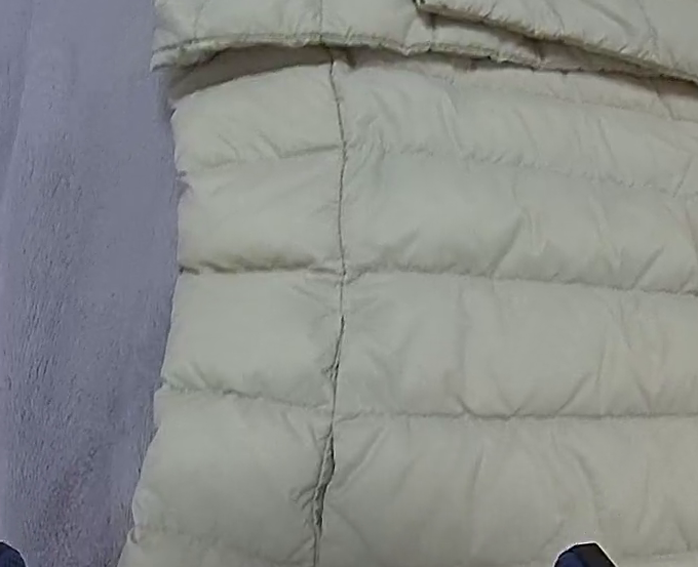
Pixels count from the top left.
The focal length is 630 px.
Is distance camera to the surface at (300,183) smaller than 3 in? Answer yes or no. no
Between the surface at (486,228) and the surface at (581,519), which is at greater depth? the surface at (486,228)
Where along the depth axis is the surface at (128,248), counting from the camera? 7.5 in
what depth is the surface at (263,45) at 8.1 in
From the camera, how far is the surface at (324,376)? 6.4 in
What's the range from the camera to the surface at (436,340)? 6.7 in
